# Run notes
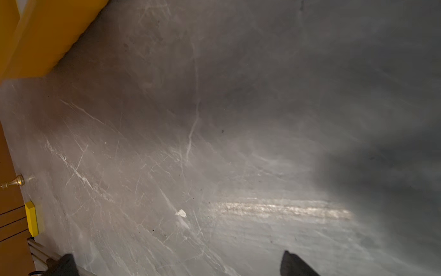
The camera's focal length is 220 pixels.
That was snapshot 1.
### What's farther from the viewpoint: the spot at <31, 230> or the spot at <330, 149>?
The spot at <31, 230>.

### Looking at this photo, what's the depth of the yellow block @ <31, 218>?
48.1 cm.

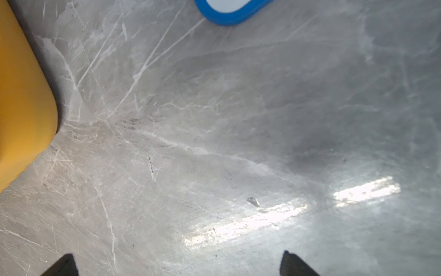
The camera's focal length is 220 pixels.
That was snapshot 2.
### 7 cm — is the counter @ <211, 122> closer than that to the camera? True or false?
False.

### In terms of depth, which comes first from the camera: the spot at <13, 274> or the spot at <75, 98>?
The spot at <75, 98>.

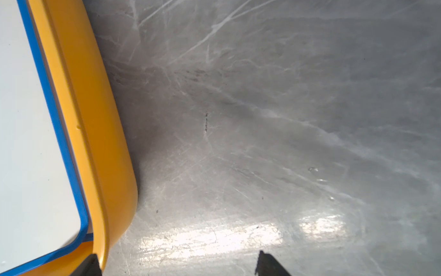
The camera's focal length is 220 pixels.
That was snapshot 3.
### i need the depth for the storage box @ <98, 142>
12.3 cm.

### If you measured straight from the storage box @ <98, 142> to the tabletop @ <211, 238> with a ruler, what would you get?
11.4 cm.

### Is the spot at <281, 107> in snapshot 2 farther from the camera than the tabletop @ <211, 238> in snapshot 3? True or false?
False.

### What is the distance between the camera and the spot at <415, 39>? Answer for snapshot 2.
11.7 cm.

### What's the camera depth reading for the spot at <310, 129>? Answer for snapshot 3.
16.2 cm.

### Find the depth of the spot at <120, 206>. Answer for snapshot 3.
13.4 cm.

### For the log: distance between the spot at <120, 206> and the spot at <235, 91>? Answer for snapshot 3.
11.1 cm.

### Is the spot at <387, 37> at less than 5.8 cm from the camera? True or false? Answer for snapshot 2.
False.

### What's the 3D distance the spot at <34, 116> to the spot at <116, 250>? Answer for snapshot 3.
13.4 cm.

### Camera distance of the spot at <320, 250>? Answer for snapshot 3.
16.7 cm.

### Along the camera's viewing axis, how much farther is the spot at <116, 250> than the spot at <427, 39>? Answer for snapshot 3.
3.9 cm.

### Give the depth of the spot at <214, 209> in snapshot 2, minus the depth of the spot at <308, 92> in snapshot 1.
3.1 cm.

